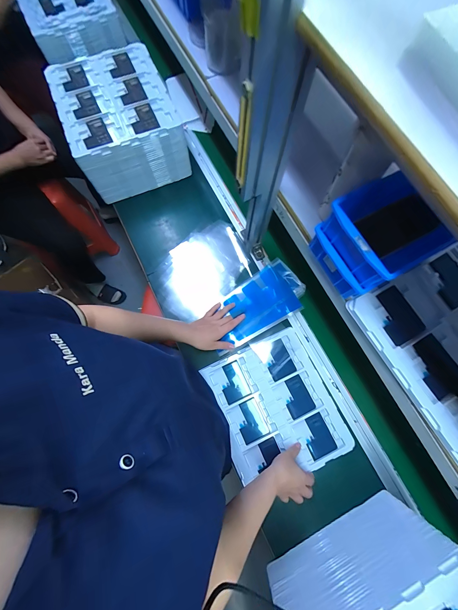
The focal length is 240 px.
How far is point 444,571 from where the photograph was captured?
365 millimetres

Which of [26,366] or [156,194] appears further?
[156,194]

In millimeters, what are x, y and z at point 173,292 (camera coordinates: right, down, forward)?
(-154, -36, 667)

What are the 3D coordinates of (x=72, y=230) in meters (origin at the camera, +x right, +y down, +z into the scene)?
(-0.729, -0.348, 1.124)

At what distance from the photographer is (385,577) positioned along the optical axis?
1.289ft

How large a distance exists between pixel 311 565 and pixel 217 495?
39.6 cm

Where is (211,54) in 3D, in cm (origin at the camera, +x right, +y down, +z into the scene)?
(-3.9, -56.0, 54.0)

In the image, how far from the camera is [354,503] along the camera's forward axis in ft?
1.830

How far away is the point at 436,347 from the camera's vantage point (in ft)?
1.337

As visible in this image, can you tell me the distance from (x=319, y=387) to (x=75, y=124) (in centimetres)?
92.0

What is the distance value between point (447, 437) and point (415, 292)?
233 mm

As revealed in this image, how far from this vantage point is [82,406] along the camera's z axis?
0.653ft

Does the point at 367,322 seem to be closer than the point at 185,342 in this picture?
Yes

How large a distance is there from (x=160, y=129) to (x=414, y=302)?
2.245 feet

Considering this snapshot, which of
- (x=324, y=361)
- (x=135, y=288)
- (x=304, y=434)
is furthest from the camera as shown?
(x=135, y=288)

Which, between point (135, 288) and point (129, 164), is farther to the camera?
point (135, 288)

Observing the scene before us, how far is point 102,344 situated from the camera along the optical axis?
268 millimetres

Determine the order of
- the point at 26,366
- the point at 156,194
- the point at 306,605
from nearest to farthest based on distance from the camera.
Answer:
the point at 26,366 → the point at 306,605 → the point at 156,194

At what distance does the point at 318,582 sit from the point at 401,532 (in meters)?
0.178

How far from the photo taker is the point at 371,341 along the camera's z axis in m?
0.411

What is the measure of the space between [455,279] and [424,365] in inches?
7.08

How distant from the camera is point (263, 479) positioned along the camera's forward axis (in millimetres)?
465

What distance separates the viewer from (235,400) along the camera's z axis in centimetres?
60.0
